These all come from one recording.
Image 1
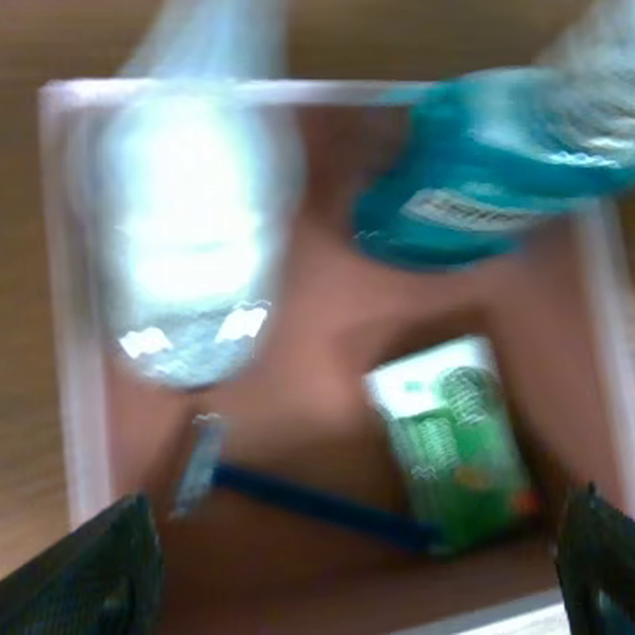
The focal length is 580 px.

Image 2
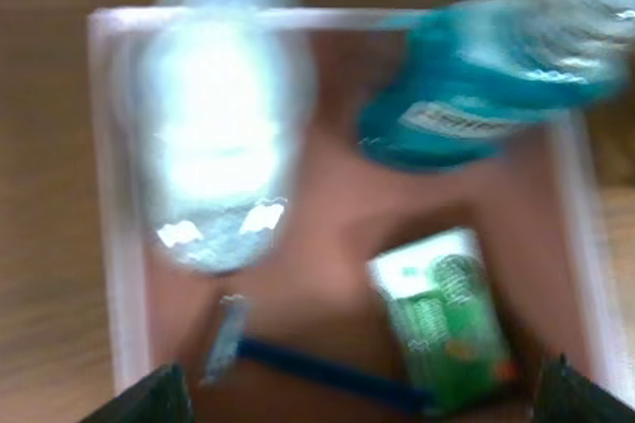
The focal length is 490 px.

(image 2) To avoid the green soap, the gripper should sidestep left.
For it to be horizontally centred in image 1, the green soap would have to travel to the left.
